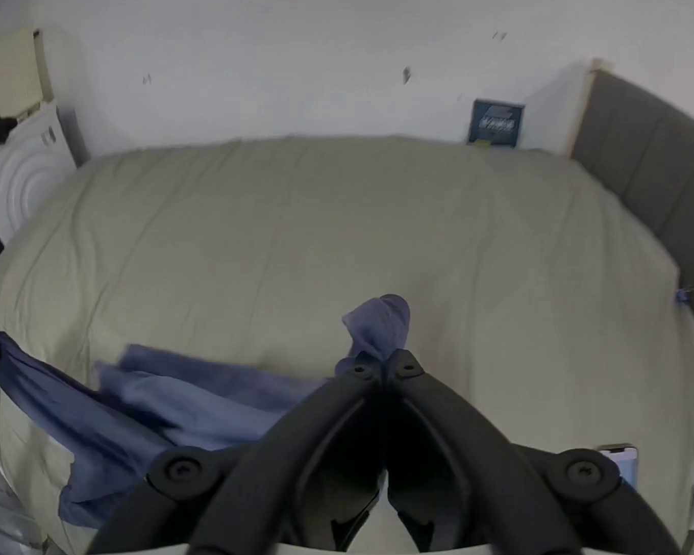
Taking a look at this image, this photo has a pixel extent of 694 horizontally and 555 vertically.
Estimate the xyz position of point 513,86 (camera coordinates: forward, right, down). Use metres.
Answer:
(0.659, 0.510, -0.585)

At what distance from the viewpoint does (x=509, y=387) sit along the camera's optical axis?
1.013 feet

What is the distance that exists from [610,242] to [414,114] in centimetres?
68.5

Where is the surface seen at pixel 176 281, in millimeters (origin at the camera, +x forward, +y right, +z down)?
(463, -301, 16)

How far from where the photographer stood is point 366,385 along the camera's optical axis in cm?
9.1

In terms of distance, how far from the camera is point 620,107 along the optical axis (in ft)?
1.36

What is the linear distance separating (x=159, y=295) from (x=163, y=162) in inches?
24.39

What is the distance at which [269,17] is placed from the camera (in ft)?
2.01

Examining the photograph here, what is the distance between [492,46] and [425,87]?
254 millimetres

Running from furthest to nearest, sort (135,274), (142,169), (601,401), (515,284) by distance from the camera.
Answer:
(142,169)
(135,274)
(515,284)
(601,401)

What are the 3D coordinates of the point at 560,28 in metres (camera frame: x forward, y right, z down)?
(0.463, 0.620, -0.726)

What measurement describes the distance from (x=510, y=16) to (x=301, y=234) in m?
0.85

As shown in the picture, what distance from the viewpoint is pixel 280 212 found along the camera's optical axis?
57.0 centimetres

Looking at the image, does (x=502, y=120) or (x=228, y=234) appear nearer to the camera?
(x=228, y=234)

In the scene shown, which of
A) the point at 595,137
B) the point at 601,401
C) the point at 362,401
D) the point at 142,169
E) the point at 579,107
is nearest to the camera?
the point at 362,401

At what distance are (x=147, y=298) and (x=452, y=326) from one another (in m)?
0.50

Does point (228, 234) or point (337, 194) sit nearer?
point (228, 234)

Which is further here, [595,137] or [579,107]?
[579,107]

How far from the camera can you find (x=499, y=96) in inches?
27.32

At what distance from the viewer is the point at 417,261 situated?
454 millimetres

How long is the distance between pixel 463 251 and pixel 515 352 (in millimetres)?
193

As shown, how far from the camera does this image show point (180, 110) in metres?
0.88

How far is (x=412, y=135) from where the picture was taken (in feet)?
2.81
